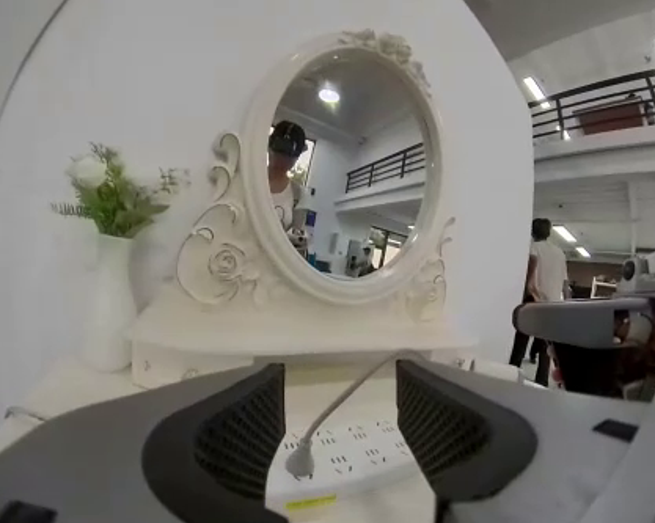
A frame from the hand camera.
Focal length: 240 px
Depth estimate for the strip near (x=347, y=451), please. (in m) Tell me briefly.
The strip near (x=347, y=451) has a depth from the camera of 0.228 m.
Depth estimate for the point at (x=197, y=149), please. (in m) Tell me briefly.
The point at (x=197, y=149) has a depth from the camera of 0.374 m.
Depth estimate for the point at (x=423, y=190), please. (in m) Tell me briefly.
The point at (x=423, y=190) has a depth from the camera of 0.631 m.
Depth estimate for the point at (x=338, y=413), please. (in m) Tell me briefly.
The point at (x=338, y=413) has a depth from the camera of 0.333 m.
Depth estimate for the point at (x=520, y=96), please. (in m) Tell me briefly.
The point at (x=520, y=96) has a depth from the camera of 0.905 m.
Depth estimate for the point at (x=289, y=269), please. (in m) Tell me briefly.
The point at (x=289, y=269) has a depth from the camera of 0.447 m.
